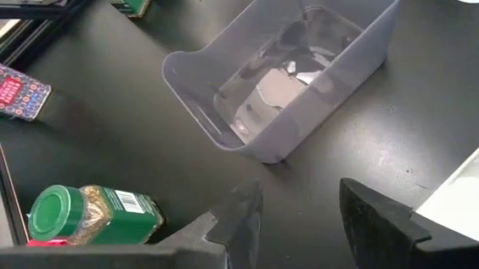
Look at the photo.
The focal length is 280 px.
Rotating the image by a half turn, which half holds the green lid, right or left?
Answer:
Right
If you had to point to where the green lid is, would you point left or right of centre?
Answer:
Left
